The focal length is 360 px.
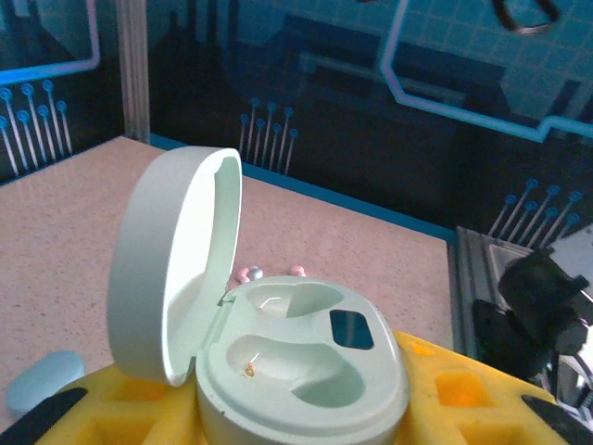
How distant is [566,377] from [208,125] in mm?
744

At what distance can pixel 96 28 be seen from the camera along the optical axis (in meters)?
0.658

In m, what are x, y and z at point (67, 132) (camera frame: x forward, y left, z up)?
(0.671, 0.431, 0.169)

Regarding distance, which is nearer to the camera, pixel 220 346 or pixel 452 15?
pixel 220 346

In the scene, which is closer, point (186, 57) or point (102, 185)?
point (102, 185)

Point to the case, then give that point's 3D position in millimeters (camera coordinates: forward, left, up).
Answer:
(306,372), at (68, -2, -29)

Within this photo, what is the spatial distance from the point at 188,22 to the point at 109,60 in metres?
0.176

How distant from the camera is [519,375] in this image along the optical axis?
1.337 ft

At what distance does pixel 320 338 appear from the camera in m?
0.071

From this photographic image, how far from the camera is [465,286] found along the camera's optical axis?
1.829 feet

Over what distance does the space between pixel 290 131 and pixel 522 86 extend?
406 millimetres

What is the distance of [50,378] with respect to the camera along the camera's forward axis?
312mm

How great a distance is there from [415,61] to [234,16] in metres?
0.335

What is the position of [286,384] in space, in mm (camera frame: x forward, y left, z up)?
(67, 2, -30)

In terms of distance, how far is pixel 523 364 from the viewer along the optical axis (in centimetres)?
40.0

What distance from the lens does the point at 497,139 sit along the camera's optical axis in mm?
615

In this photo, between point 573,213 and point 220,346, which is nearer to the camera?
point 220,346

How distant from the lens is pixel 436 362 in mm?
71
